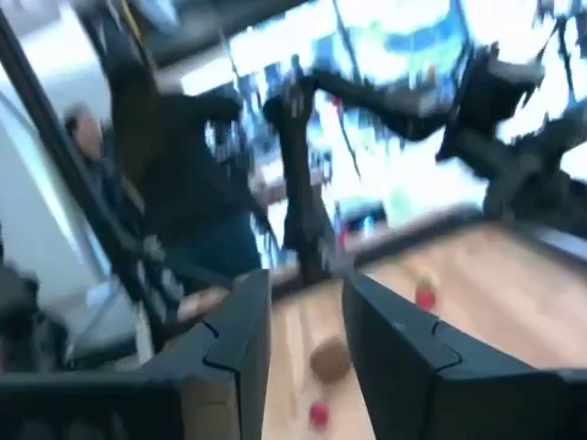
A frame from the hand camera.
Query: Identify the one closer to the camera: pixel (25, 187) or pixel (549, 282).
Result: Pixel (549, 282)
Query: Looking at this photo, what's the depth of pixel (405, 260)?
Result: 82.5 centimetres
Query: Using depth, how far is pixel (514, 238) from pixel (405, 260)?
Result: 20.1 centimetres
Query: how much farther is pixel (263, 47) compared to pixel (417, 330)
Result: 418.7 centimetres
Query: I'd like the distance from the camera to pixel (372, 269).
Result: 84.3 centimetres
